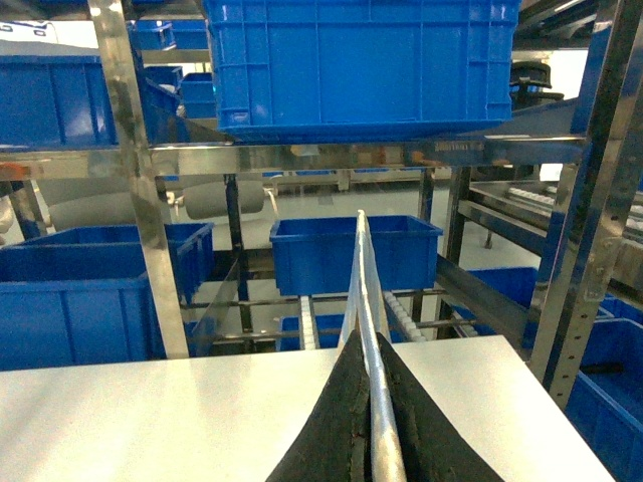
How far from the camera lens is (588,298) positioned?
2.406ft

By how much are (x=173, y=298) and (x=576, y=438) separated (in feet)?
1.940

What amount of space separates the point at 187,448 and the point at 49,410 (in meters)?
0.227

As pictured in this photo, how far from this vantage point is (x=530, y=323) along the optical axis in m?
0.744

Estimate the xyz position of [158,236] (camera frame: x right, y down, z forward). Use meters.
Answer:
(-0.247, -0.021, 0.576)

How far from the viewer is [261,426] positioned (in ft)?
1.786

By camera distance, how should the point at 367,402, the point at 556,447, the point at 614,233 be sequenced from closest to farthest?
the point at 367,402 < the point at 556,447 < the point at 614,233

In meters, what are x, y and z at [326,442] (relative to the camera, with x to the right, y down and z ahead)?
(-0.001, 0.031, 0.064)

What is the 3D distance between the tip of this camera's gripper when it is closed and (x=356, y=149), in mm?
470

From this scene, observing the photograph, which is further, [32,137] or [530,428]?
[32,137]

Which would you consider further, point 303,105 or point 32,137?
point 32,137

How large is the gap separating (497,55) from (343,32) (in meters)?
0.211

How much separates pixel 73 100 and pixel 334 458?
91.6 cm

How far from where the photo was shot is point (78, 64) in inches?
29.26

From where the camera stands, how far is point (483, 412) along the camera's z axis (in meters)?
0.560

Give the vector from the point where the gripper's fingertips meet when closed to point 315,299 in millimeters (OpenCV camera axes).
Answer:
(-52, 122, 1089)

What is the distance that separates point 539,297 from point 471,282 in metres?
0.352

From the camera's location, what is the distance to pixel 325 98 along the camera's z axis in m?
0.523

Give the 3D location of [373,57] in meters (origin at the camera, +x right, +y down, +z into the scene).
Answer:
(0.055, -0.250, 0.518)

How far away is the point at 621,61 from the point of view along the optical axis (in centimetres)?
54.9

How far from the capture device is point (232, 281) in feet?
3.931

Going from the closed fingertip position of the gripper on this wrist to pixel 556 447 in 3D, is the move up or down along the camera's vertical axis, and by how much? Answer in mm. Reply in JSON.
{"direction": "down", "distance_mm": 226}

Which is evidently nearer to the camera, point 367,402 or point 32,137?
point 367,402

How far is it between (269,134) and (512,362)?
20.48 inches

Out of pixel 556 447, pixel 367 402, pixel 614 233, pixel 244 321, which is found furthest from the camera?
pixel 244 321

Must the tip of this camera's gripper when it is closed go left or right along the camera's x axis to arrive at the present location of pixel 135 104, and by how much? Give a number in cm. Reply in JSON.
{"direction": "left", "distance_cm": 25.5}

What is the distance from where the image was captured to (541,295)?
71.1 cm
